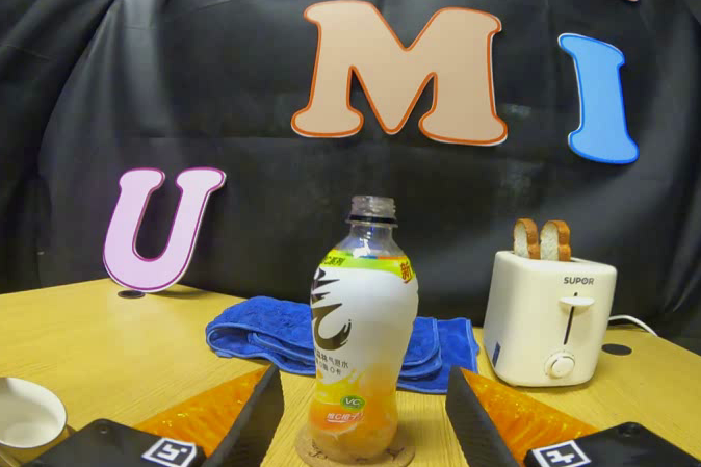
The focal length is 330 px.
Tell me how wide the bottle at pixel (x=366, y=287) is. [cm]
5.7 cm
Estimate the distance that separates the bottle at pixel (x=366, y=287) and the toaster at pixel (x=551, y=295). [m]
0.235 m
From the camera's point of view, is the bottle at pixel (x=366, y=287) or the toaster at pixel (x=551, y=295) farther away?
the toaster
